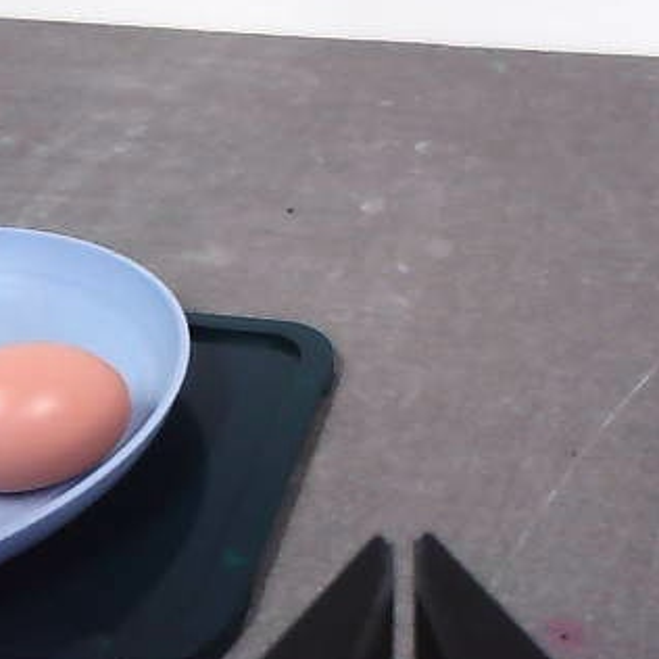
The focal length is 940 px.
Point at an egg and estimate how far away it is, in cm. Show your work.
Position in the image: (21, 418)
Opposite edges: (22, 345), (22, 491)
Size in the image = 491 - 345 = 146 px
Real size ≈ 4.3 cm
Distance = focal length · real size / size in the image = 940 · 4.3 / 146 = 27.7 cm
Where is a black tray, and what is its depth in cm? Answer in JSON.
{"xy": [134, 599], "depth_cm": 25.7}
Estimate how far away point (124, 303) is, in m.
0.350
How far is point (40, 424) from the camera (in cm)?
26.5
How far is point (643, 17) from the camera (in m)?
0.677
